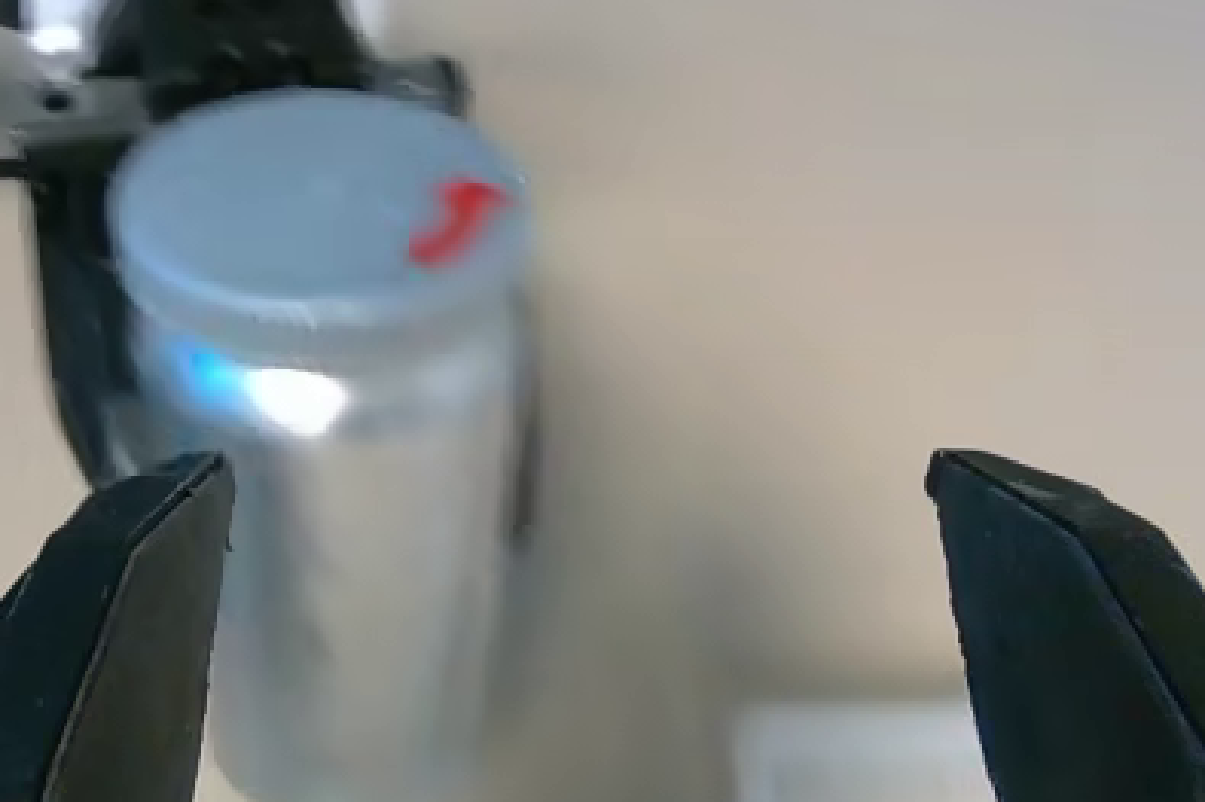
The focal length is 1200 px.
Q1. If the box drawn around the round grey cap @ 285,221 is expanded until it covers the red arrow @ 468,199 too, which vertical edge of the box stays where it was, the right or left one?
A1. left

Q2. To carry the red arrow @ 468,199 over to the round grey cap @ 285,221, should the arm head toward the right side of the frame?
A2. no

